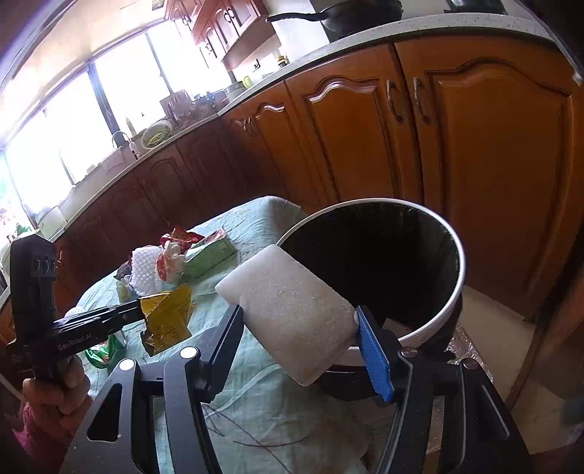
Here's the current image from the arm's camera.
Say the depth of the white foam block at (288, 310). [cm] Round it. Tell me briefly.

I'd say 12 cm.

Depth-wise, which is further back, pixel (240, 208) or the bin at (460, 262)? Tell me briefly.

That's pixel (240, 208).

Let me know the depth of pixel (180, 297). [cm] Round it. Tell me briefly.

17 cm.

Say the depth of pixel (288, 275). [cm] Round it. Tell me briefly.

I'd say 14 cm.

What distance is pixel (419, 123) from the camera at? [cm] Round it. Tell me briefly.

The camera is 39 cm from pixel (419, 123).

